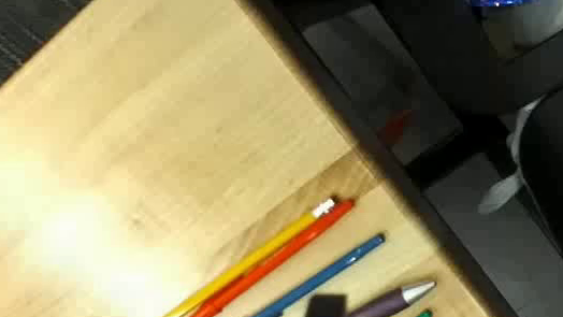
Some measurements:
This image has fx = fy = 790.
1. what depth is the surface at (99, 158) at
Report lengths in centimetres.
~51.0 centimetres
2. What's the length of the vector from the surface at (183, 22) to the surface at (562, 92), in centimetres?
~53.7 centimetres
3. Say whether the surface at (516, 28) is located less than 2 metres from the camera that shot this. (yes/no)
yes
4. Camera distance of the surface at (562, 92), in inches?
~34.0 inches
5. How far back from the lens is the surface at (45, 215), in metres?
~0.531 metres
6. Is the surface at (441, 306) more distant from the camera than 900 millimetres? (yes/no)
no
